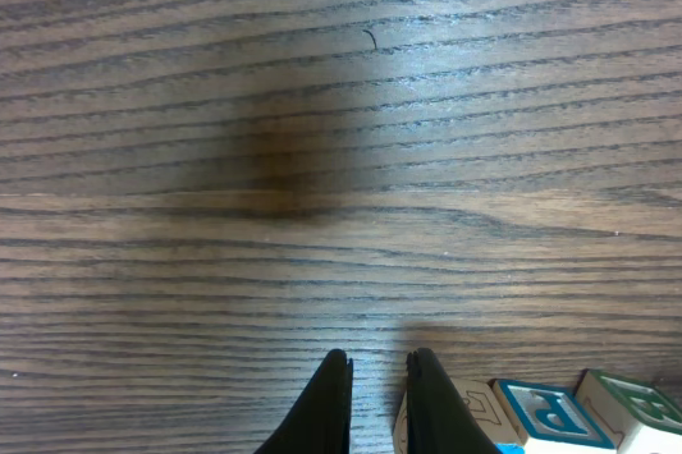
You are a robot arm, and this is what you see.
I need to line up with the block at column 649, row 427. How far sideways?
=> 8 cm to the right
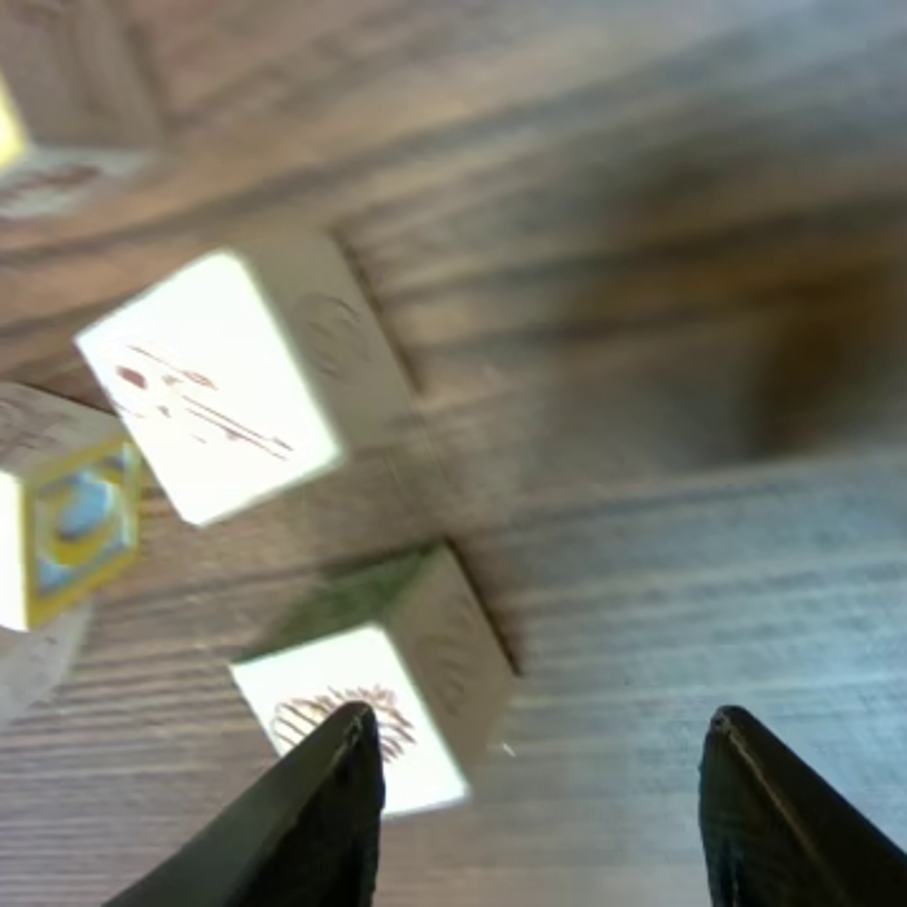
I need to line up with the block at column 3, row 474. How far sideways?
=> 8 cm to the left
